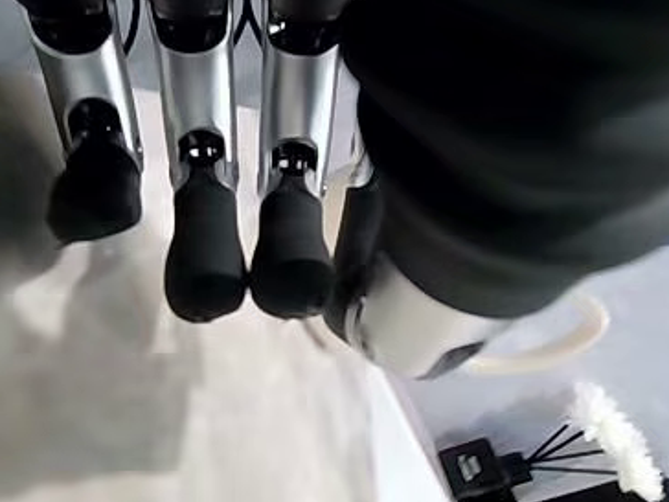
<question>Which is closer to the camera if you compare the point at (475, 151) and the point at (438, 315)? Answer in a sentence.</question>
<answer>Looking at the point at (475, 151) and the point at (438, 315), what sits nearer the lens is the point at (475, 151).</answer>
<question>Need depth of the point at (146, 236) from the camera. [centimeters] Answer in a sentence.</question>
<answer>In this image, the depth of the point at (146, 236) is roughly 16.2 centimeters.</answer>
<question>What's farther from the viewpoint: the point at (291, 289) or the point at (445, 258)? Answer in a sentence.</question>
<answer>Of the point at (291, 289) and the point at (445, 258), the more distant from the viewpoint is the point at (291, 289).</answer>
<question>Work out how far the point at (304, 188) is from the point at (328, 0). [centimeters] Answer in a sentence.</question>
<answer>A straight line from the point at (304, 188) to the point at (328, 0) would be 4.8 centimeters long.</answer>
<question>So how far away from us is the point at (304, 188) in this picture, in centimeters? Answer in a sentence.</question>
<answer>Seen from the camera, the point at (304, 188) lies at a depth of 14.1 centimeters.</answer>
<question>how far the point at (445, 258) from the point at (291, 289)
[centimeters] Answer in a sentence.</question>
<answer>Going straight from the point at (445, 258) to the point at (291, 289) covers 4.2 centimeters.</answer>
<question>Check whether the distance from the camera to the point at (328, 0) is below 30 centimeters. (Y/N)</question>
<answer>Y</answer>
